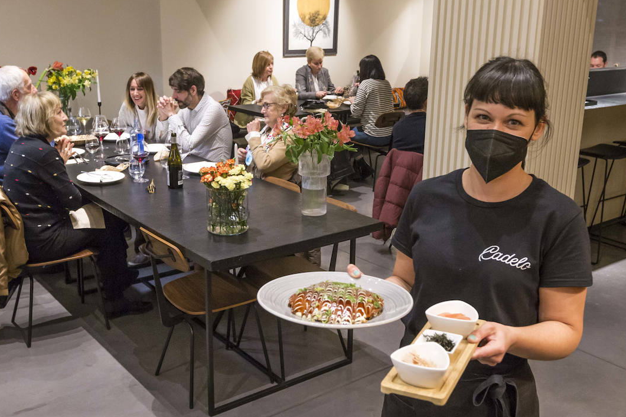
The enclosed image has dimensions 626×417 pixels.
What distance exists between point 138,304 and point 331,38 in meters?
5.98

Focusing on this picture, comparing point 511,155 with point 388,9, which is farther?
point 388,9

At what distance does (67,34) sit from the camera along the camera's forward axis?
6.78 metres

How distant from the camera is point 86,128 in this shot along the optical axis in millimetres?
5535

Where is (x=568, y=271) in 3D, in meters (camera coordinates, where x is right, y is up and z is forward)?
(0.51, -0.13, 1.34)

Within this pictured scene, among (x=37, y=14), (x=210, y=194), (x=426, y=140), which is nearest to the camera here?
(x=210, y=194)

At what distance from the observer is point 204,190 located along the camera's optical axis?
12.2 ft

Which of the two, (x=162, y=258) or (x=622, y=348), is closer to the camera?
(x=162, y=258)

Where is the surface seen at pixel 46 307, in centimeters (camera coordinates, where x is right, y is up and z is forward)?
(-163, -61, 403)

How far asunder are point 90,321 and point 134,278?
362mm

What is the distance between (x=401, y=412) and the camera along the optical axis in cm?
155

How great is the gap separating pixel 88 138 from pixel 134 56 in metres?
3.24

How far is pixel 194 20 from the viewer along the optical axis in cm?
766

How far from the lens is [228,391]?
3.15 metres

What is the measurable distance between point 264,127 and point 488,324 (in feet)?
10.6

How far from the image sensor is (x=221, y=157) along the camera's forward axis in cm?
472

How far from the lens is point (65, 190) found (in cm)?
346

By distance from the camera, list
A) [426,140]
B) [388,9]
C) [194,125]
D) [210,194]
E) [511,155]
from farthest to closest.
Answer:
1. [388,9]
2. [194,125]
3. [426,140]
4. [210,194]
5. [511,155]

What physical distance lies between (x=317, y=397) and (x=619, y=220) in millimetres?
3605

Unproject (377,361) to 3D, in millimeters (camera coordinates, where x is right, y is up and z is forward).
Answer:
(334, -792, 3480)

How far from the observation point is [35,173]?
134 inches

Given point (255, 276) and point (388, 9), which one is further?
point (388, 9)

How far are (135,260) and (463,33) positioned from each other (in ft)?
8.95
